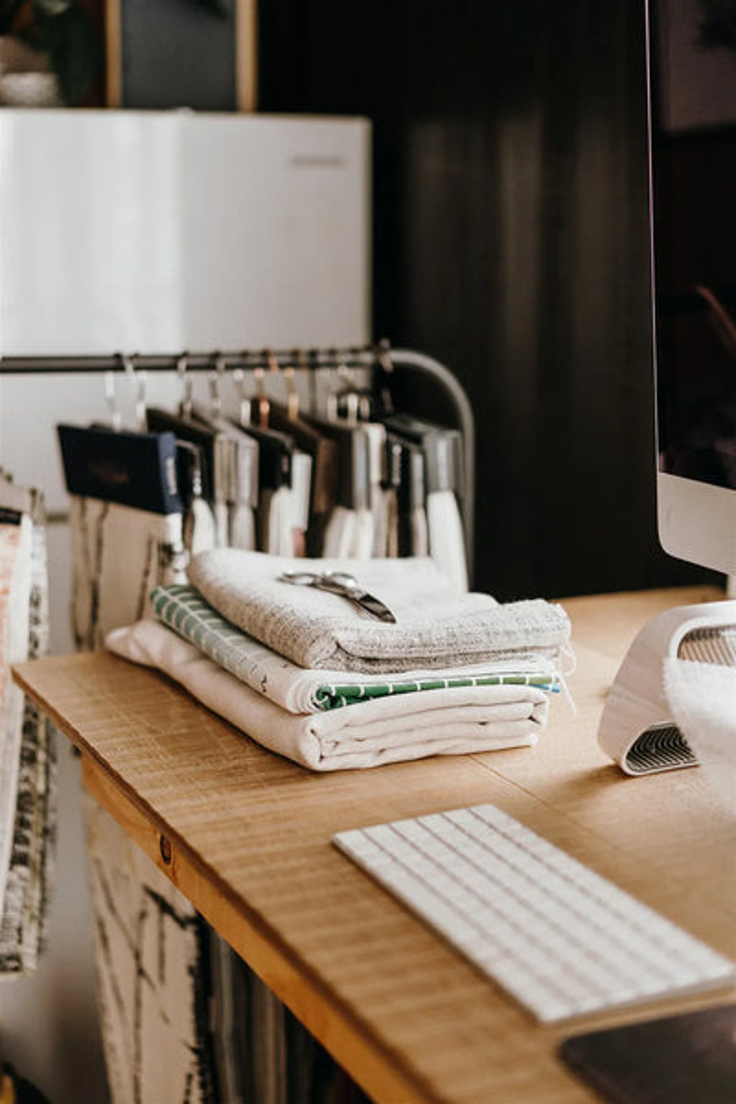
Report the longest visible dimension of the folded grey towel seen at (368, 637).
31 centimeters

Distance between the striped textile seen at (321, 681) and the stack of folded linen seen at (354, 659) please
6 centimeters

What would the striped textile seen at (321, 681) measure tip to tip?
33 centimeters

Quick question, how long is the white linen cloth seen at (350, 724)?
35 centimeters

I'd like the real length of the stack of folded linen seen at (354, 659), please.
36 centimeters

